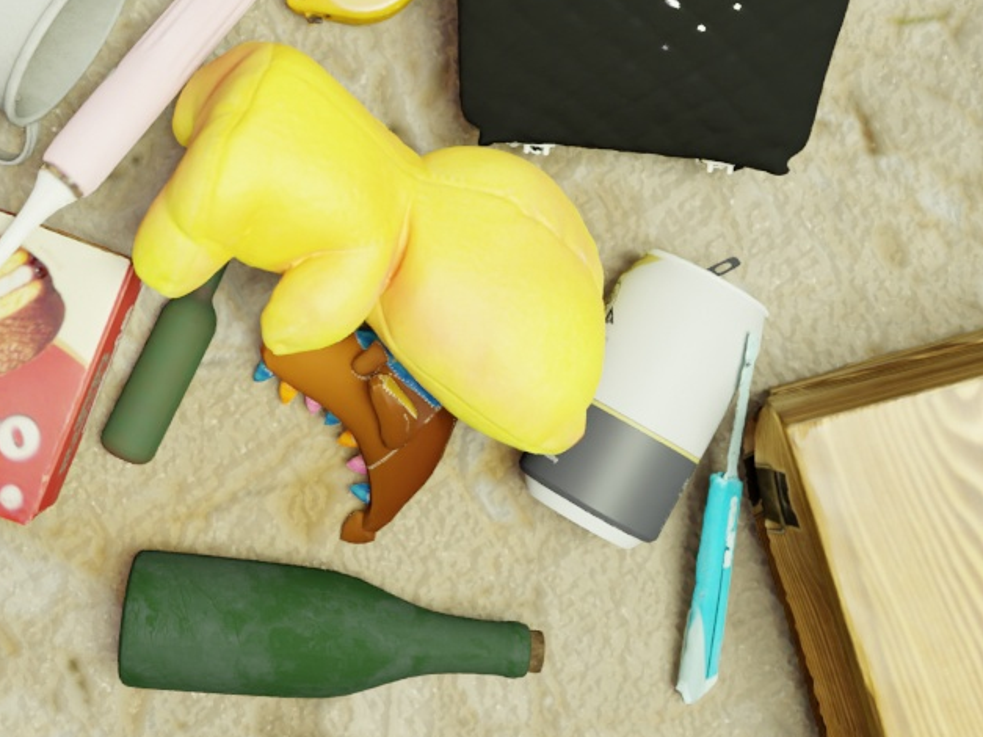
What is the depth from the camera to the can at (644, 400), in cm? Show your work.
Opposite edges: (732, 258), (585, 529)
Real span parallel to the image plane ~ 12.9 cm
Span in the image = sqrt((732 - 585)**2 + (529 - 258)**2) = 308 px
Focal length ~ 1440 px
Depth = focal length * real span / span in the image = 1440 * 12.9 / 308 = 60.3 cm
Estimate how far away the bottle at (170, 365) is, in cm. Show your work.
Opposite edges: (223, 267), (127, 462)
Real span parallel to the image plane ~ 9.3 cm
Span in the image = sqrt((223 - 127)**2 + (462 - 267)**2) = 217 px
Depth = focal length * real span / span in the image = 1440 * 9.3 / 217 = 61.7 cm
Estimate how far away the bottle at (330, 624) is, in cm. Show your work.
Opposite edges: (120, 616), (543, 648)
Real span parallel to the image plane ~ 17.6 cm
Span in the image = sqrt((543 - 120)**2 + (648 - 616)**2) = 424 px
Depth = focal length * real span / span in the image = 1440 * 17.6 / 424 = 59.8 cm
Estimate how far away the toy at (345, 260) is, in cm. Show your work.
Opposite edges: (175, 138), (604, 347)
Real span parallel to the image plane ~ 18.7 cm
Span in the image = sqrt((604 - 175)**2 + (347 - 138)**2) = 477 px
Depth = focal length * real span / span in the image = 1440 * 18.7 / 477 = 56.5 cm
